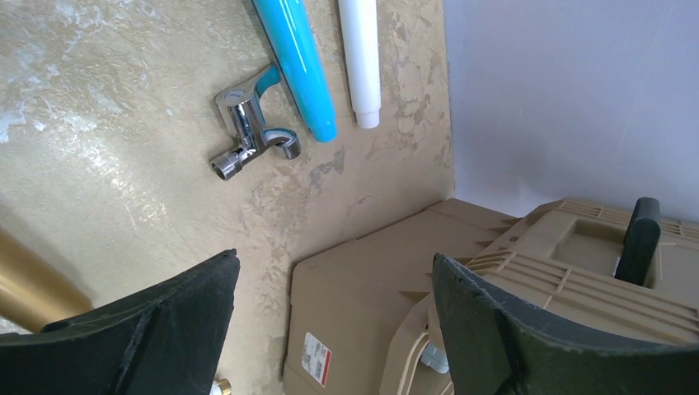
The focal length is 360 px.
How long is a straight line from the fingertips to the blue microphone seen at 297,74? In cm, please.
Roughly 19.2 cm.
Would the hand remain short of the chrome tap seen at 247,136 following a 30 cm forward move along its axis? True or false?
False.
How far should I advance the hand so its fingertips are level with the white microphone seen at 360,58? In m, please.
Roughly 0.246 m.
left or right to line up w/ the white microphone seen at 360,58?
Right.
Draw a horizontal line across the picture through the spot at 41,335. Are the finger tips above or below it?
Above.
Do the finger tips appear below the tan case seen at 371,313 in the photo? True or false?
False.
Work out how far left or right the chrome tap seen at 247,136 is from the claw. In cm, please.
7.5 cm left.
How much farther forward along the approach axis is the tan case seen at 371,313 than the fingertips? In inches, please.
Roughly 2.3 in.
